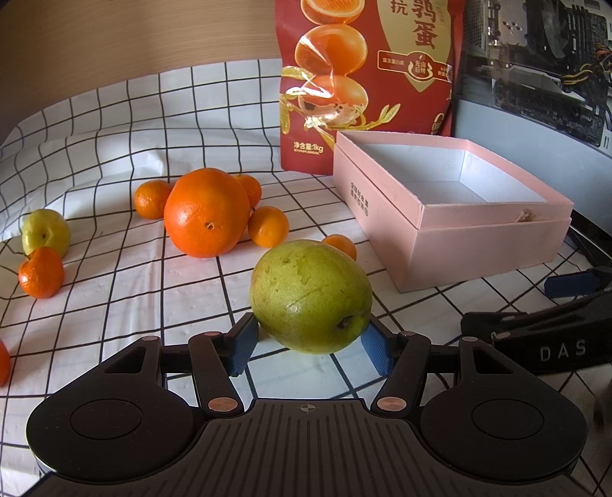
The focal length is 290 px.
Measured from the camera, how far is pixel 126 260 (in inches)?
8.65

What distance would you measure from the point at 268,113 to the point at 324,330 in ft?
1.168

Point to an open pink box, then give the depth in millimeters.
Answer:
(482, 245), 177 millimeters

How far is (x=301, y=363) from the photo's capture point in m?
0.147

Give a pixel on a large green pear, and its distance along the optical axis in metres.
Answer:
[310,296], 0.113 metres

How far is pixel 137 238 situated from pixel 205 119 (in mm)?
201

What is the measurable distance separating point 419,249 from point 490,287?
3.30 inches

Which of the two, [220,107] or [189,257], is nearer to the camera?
[189,257]

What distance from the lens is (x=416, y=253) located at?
0.169 meters

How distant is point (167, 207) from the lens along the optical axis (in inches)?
7.49

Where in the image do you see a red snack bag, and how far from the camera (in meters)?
(363, 77), 0.291 meters

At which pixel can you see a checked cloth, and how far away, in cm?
[115, 306], 17.5 cm

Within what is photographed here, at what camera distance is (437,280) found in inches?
7.44

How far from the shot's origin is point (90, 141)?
0.852 ft

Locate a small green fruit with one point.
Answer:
(45, 232)

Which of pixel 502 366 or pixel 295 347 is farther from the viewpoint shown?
pixel 295 347

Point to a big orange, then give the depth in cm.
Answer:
[207, 212], 18.2 cm

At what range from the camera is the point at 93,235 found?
25.6 centimetres

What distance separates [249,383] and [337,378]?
46mm

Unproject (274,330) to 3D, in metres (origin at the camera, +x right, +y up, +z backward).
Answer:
(-0.014, -0.034, -0.121)

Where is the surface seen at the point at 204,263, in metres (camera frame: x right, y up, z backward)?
(-0.081, -0.009, -0.217)

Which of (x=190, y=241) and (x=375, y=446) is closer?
(x=375, y=446)

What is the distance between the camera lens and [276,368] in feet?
0.474
